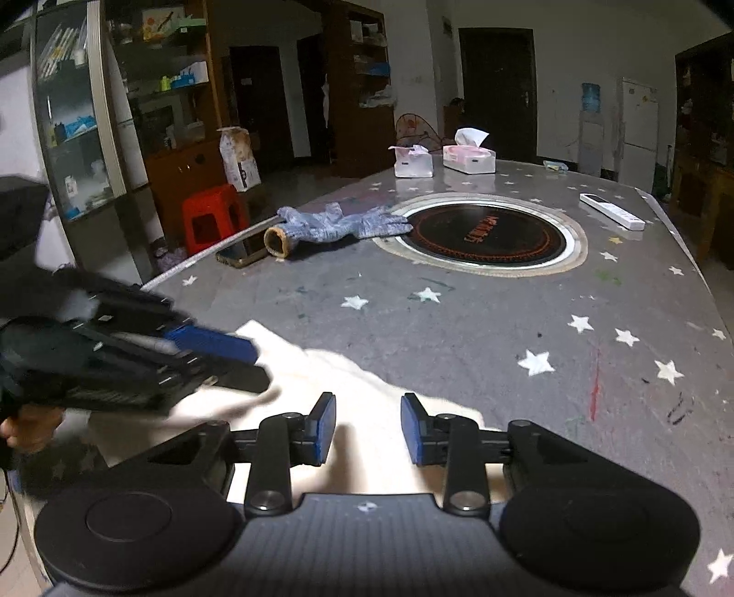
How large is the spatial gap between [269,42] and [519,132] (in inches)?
147.95

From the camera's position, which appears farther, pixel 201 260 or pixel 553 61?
pixel 553 61

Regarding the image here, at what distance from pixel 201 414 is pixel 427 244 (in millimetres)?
325

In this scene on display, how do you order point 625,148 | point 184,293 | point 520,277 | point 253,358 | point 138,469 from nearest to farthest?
point 138,469 < point 253,358 < point 520,277 < point 184,293 < point 625,148

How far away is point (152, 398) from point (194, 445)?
0.239 ft

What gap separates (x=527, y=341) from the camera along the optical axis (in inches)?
9.70

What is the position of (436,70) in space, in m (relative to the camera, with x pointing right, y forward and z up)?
(0.851, 3.307, 3.031)

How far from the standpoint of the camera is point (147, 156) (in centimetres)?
159.3

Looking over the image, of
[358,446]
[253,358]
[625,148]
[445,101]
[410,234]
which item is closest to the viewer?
[358,446]

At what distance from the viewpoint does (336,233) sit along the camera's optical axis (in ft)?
1.328

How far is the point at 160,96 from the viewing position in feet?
5.274

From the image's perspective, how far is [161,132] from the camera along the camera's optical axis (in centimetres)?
173.0

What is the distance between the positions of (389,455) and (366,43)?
170.18 inches

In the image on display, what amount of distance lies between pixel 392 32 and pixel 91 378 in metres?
4.647

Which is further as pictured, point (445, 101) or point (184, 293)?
point (445, 101)

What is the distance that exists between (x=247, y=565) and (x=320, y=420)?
0.207 feet

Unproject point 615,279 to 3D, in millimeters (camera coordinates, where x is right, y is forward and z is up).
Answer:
(281, 308, 43)

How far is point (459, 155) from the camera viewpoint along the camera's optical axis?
71.9cm

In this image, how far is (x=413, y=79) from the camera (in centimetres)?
340.3

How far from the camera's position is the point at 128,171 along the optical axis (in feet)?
4.539

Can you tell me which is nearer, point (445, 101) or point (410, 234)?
point (410, 234)

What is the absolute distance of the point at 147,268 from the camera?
5.226ft

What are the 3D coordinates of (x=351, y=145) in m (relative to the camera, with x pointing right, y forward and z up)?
(-0.178, 3.581, 1.981)
